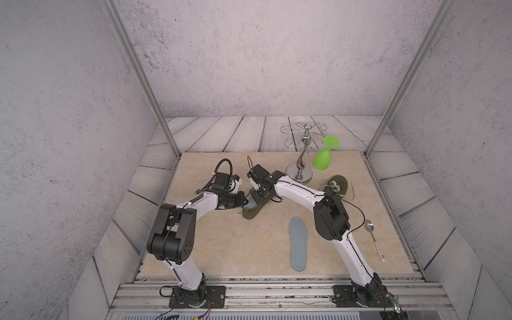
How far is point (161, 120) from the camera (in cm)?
106.0
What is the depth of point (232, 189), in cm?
85.4
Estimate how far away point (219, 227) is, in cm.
93.5
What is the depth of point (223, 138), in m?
1.194
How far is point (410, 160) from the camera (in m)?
0.926
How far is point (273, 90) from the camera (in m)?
0.977
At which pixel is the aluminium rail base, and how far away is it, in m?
(266, 293), 0.761 m
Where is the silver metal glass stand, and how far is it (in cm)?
(303, 134), 92.4 cm
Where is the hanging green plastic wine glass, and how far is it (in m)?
(322, 159), 0.966 m
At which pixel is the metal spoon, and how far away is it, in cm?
(382, 257), 82.8 cm
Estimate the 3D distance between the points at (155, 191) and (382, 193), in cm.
118.8
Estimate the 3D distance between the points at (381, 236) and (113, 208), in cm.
109.6
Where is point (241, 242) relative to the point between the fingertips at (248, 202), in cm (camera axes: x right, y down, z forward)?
-2.9, 16.4, -6.3
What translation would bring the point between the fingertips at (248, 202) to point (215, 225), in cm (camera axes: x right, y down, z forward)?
-15.5, 10.7, -0.4
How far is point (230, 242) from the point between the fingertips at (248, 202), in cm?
19.4
